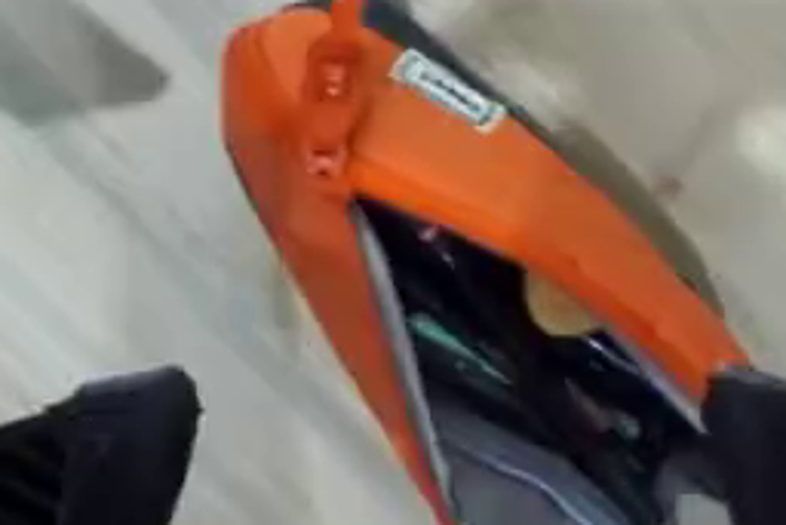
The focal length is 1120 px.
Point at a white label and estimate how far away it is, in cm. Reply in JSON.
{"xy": [419, 72], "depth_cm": 36.3}
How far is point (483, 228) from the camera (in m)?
0.317
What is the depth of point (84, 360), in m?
0.443
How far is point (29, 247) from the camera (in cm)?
43.3
